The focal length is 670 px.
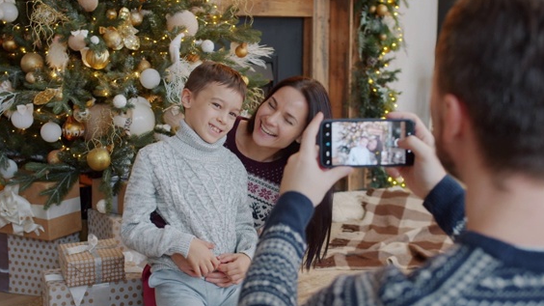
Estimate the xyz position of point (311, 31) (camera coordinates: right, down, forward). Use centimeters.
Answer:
(25, -77, 421)

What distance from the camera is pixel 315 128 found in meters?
0.96

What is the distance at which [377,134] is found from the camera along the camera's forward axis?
1045mm

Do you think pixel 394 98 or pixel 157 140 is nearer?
pixel 157 140

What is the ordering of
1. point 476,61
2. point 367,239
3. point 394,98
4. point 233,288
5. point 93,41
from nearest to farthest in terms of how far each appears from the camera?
point 476,61, point 233,288, point 93,41, point 367,239, point 394,98

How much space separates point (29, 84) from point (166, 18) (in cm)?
62

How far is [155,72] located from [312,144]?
6.00 ft

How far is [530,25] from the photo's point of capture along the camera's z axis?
0.66m

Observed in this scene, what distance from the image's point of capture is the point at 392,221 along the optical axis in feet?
11.4

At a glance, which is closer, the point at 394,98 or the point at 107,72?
the point at 107,72

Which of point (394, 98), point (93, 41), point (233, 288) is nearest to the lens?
point (233, 288)

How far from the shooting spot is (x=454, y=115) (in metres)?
0.72

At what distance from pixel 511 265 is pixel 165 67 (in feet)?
7.22

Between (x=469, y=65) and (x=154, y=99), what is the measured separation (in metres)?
2.27

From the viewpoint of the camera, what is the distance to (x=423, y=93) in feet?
16.7

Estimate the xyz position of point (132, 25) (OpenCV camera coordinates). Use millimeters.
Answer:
(-569, -520, 2724)

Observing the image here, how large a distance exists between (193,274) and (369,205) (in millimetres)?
2111

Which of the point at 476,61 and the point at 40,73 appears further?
the point at 40,73

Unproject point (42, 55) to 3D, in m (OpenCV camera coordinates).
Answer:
(-0.93, -0.39, 2.70)

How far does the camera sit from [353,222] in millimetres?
3531

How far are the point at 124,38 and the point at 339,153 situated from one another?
1825 millimetres

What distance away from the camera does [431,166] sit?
3.33 feet

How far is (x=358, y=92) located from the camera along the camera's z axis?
436 cm
